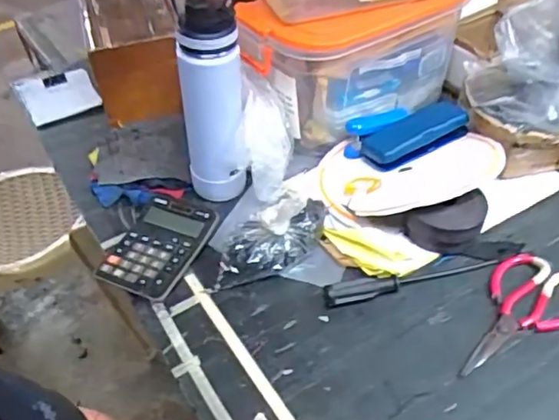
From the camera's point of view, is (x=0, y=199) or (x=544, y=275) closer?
(x=544, y=275)

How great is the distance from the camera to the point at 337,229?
71.4 cm

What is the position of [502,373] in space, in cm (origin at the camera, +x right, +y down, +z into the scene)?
(23.1, 16.9, 57.0)

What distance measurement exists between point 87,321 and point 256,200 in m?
1.060

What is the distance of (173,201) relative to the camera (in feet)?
2.500

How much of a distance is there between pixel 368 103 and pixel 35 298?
1.327m

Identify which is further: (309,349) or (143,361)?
(143,361)

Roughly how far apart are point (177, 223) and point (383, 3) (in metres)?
0.402

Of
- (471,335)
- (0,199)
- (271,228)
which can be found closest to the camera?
(471,335)

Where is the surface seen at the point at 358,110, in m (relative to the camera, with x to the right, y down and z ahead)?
(0.117, -0.145, 0.828)

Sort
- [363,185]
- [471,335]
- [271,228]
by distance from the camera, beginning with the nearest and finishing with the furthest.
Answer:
[471,335], [271,228], [363,185]

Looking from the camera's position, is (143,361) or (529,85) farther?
(143,361)

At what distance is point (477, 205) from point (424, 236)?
0.072 m

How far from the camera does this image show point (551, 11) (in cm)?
78.0

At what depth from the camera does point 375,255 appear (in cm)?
68.4

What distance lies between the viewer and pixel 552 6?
79.1cm

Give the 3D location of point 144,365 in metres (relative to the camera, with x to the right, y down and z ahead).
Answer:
(-0.360, 0.414, 1.489)

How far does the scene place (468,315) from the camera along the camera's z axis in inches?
24.53

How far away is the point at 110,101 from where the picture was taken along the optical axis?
0.984 metres

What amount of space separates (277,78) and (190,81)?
0.152 m

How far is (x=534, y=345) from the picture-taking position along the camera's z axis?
59.1 centimetres

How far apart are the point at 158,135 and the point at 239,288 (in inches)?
13.22

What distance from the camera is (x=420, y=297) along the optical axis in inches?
25.44
